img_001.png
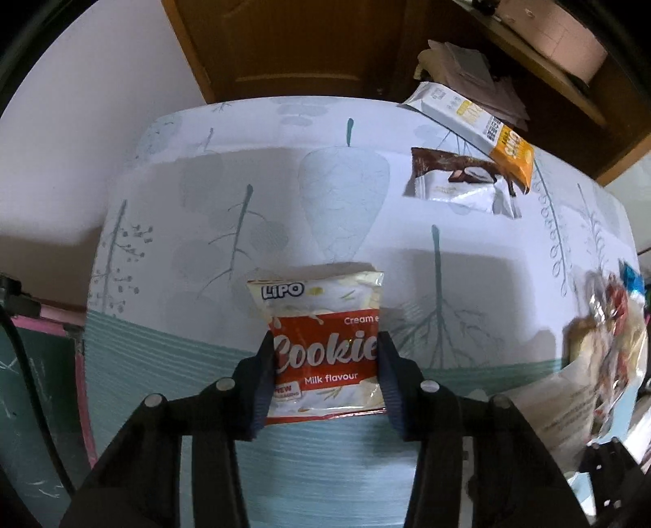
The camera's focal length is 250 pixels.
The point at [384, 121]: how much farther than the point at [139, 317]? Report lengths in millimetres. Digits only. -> 28
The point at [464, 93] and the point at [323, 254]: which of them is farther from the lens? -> point at [464, 93]
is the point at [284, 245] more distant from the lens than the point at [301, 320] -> Yes.
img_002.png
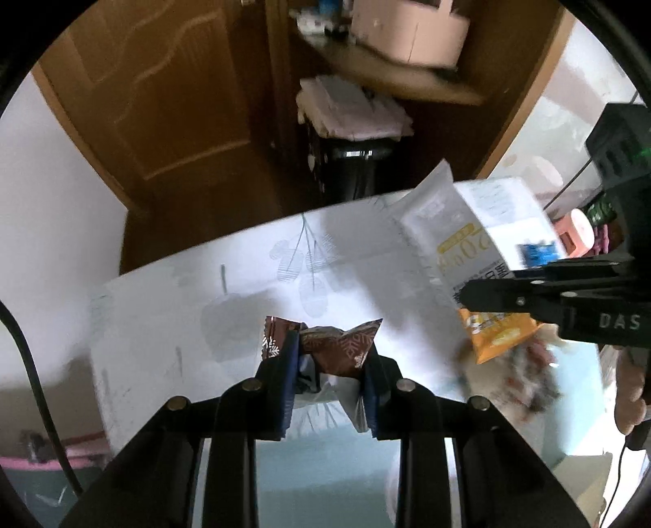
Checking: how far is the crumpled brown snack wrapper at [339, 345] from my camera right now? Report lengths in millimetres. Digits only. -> 105
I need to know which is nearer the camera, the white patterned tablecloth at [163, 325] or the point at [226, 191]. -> white patterned tablecloth at [163, 325]
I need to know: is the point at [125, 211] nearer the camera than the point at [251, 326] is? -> No.
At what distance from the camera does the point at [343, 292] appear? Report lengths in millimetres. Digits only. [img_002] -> 225
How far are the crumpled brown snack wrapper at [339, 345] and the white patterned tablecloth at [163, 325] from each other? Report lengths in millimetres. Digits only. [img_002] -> 196
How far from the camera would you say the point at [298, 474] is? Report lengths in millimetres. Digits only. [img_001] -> 101
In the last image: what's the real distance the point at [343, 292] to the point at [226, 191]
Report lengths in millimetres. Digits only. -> 1046
